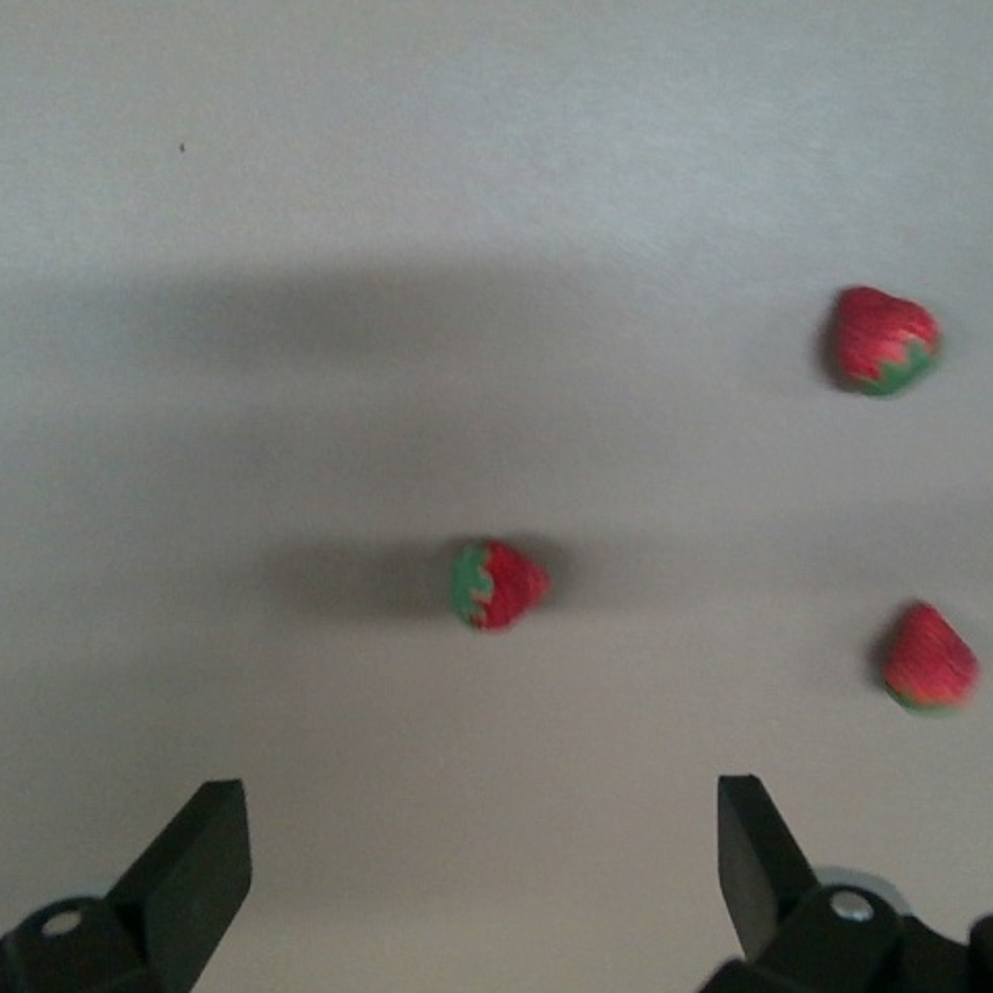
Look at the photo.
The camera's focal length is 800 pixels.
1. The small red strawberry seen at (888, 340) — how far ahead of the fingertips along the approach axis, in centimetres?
10.1 cm
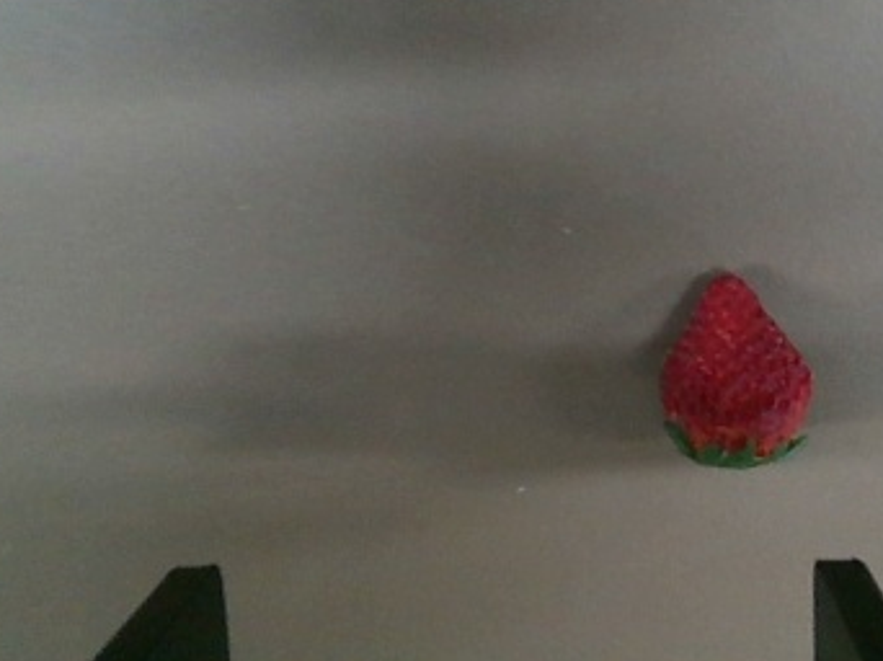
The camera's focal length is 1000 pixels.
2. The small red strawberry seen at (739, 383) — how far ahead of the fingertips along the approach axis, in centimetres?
4.2 cm
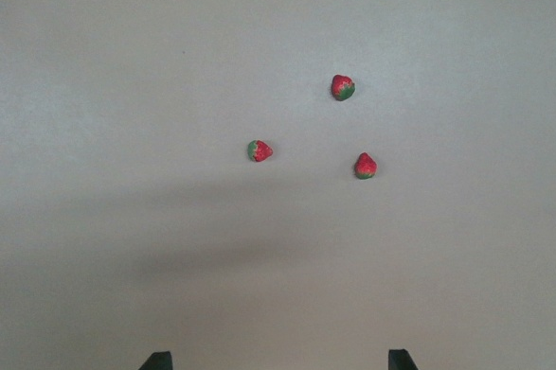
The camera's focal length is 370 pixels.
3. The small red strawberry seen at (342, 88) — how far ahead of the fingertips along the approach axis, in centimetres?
38.5 cm
